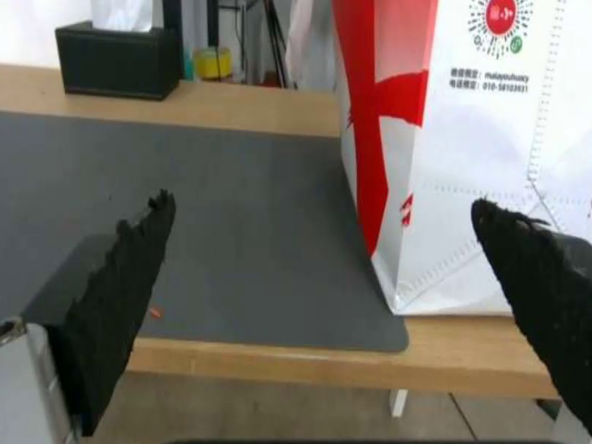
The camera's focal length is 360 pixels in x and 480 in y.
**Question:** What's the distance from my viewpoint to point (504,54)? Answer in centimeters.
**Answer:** 23.6 centimeters.

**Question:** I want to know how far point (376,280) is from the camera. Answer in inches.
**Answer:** 15.0 inches.

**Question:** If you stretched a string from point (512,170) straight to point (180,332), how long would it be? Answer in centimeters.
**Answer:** 28.1 centimeters.

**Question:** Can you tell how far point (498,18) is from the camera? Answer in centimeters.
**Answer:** 22.8 centimeters.

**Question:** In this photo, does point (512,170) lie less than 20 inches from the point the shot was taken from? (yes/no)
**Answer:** Yes.

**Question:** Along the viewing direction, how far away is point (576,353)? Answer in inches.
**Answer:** 3.4 inches.

